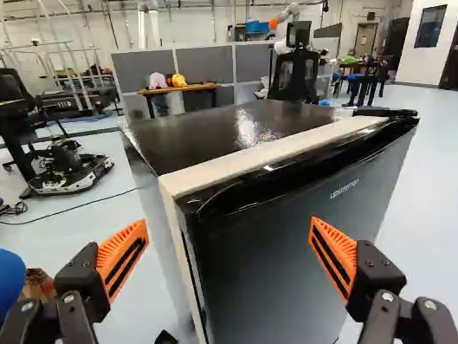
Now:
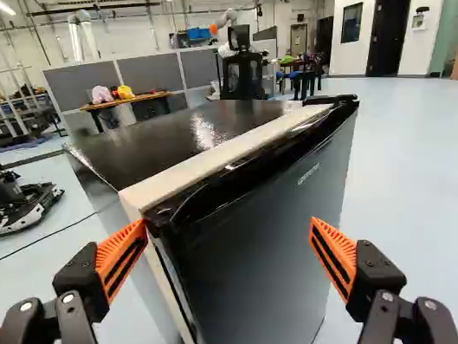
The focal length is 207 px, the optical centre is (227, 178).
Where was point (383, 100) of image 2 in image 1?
[456, 118]
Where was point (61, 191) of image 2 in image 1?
[112, 164]
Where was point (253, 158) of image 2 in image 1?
[291, 162]
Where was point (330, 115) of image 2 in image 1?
[382, 130]
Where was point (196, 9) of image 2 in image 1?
[258, 2]
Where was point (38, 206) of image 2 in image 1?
[91, 174]
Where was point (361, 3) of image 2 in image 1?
[445, 6]
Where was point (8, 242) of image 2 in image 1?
[63, 200]
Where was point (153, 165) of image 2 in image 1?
[193, 156]
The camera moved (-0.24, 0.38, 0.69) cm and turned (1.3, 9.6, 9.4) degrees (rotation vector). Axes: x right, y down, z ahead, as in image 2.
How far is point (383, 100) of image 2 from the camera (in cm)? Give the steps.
Same point in image 1: (456, 118)
Lens distortion: too large to triangulate
Estimated depth: about 360.3 cm
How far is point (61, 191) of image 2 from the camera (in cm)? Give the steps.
Same point in image 1: (112, 164)
Lens distortion: small
With the camera's turn undone = (112, 164) rotated by (-1.3, -9.6, -9.4) degrees = (61, 192)
Shift in y = 192 - 191 = 1 px, too small to triangulate
Estimated depth: about 203.9 cm
